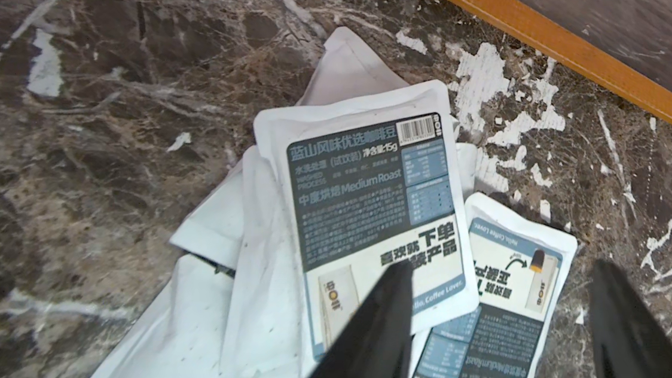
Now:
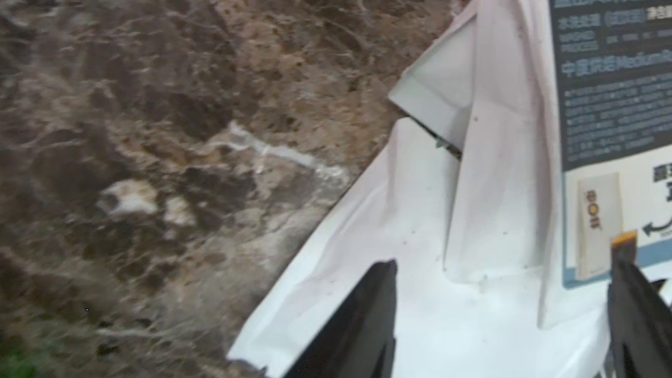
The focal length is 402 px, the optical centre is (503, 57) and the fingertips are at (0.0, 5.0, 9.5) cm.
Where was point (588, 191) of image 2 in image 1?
[327, 282]
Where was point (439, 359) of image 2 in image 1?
out of view
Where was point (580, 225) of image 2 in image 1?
[323, 309]
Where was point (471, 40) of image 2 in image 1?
[240, 187]
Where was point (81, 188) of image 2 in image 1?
out of view
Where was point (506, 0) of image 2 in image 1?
[261, 158]
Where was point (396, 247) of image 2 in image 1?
[174, 365]
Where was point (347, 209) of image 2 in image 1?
[129, 344]
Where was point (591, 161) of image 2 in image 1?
[327, 260]
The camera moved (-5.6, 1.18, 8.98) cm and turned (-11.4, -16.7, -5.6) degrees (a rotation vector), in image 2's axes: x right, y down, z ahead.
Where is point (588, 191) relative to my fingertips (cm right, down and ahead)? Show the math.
Same point in image 1: (327, 282)
Lens distortion: small
With the camera's turn undone = (327, 282) rotated by (11.4, 16.7, 5.6) degrees = (448, 163)
Shift in x = 448 - 588 = -140 px
Pixels from centre = 448 - 503 = -55 px
Depth = (focal length * move right - pixels from centre * move ahead) / shift = (402 * (-5.6) - (-55) * 8.98) / (-140) = (-2251.2 - (-493.9)) / (-140) = -1757.3 / (-140) = 12.6 cm
Right of the camera ~ 2.7 cm
Down from the camera ~ 3.9 cm
Offset = (right, down, depth) - fingertips = (2.7, 3.9, 12.6) - (0.0, 5.0, 9.5) = (2.7, -1.1, 3.1) cm
Between the fingers? no
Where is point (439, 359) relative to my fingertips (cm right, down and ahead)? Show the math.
Same point in image 1: out of view, so can't triangulate
Depth ~ 14.4 cm
Right of the camera ~ -2.3 cm
Down from the camera ~ 10.1 cm
Offset = (right, down, depth) - fingertips = (-2.3, 10.1, 14.4) - (0.0, 5.0, 9.5) = (-2.3, 5.1, 4.9) cm
Between the fingers? no
